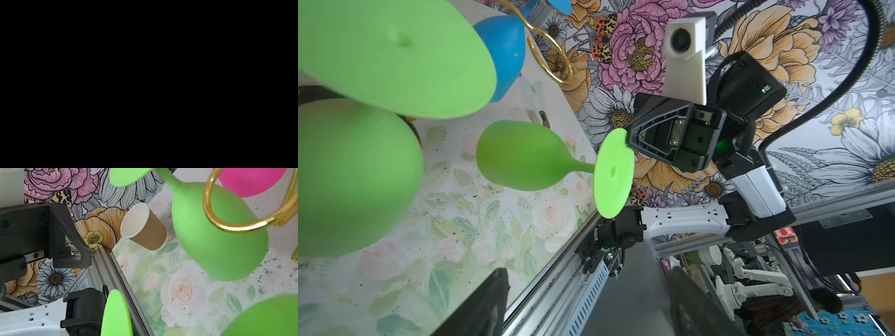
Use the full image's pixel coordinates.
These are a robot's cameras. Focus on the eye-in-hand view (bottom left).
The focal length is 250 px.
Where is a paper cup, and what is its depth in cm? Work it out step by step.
Pixel: (144, 226)
Edge pixels: (127, 212), (158, 248)
Apparent size = √((158 - 127)² + (248 - 212)²) = 48 px
Actual size ≈ 10.8 cm
Distance = focal length × actual size / apparent size = 250 × 10.8 / 48 = 56.2 cm
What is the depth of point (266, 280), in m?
0.391
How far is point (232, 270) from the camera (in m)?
0.261
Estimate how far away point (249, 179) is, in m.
0.299
